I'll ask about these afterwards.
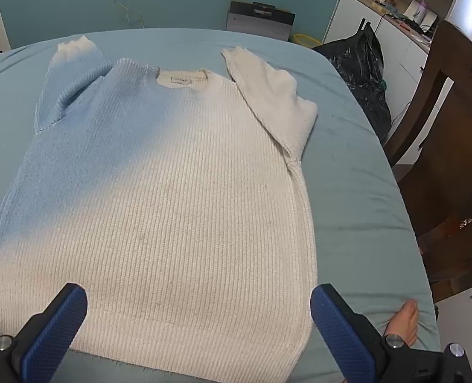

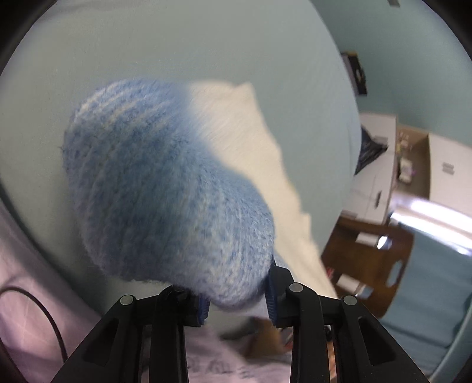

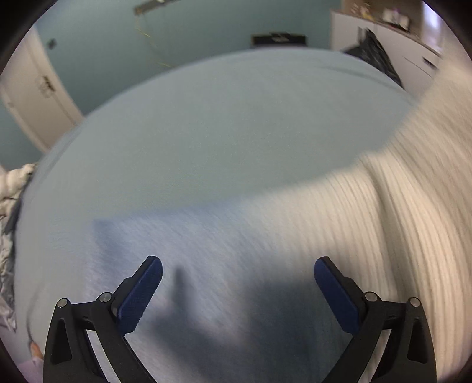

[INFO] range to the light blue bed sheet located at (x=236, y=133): 12 in.
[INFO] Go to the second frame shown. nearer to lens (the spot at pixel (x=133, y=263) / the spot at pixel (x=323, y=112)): The spot at pixel (x=133, y=263).
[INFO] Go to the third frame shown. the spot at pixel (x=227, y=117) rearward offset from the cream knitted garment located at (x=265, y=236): 5 in.
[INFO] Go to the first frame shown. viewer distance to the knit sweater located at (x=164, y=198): 15 in.
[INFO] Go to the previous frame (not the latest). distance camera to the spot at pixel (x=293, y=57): 11 in.
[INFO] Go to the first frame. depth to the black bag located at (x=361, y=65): 42 in.
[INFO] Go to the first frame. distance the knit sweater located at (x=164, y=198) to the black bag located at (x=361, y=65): 46 in.
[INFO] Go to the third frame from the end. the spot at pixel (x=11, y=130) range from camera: 16 in.
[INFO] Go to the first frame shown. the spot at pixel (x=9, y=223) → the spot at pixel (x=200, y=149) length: 14 in.
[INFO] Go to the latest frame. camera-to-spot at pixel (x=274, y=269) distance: 7 in.
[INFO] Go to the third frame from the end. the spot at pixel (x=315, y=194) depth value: 19 in.
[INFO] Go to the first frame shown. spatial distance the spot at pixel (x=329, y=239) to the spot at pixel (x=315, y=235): 1 in.
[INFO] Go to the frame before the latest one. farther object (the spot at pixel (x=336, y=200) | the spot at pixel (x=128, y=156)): The spot at pixel (x=336, y=200).
